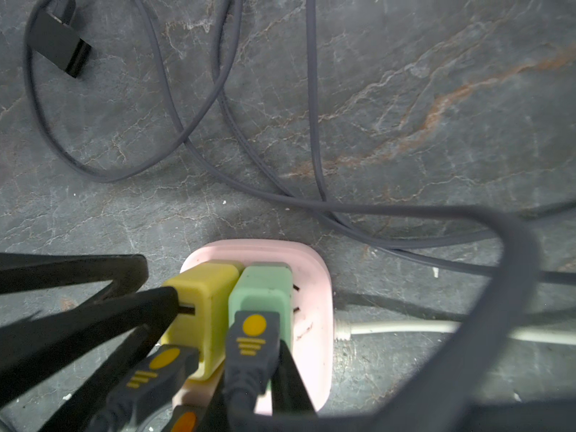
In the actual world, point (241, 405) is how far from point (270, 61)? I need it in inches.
7.0 inches
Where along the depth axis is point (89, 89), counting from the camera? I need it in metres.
0.181 metres
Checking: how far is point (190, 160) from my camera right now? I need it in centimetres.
17.5 centimetres
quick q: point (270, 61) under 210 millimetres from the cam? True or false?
true
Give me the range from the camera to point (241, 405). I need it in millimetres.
62 millimetres
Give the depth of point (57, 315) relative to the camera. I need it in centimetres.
6.2 centimetres
